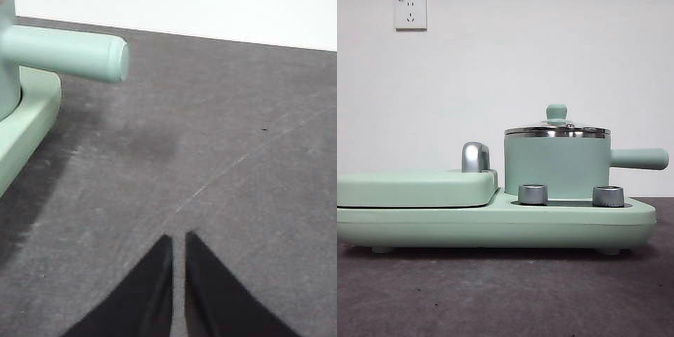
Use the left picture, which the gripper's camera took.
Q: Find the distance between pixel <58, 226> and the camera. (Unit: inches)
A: Somewhere near 12.4 in.
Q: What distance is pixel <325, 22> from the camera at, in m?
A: Close to 0.670 m.
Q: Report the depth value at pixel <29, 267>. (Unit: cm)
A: That's 28.3 cm.
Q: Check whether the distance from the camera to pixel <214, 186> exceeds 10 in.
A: yes
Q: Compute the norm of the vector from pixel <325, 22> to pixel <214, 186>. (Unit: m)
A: approx 0.438 m
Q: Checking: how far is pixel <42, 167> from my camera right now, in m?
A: About 0.372 m.
